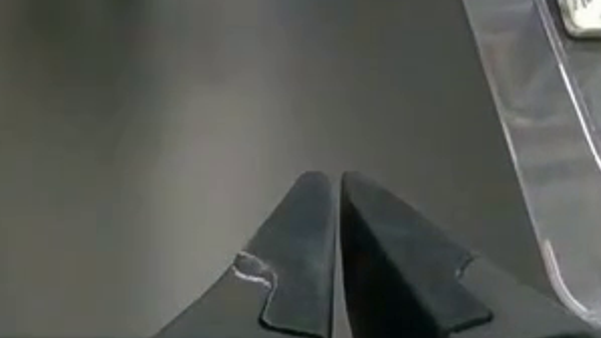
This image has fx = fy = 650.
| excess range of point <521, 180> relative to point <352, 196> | 218 mm |
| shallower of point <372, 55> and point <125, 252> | point <125, 252> |
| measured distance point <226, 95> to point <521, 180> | 148 mm |
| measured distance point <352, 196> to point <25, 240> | 237 mm |
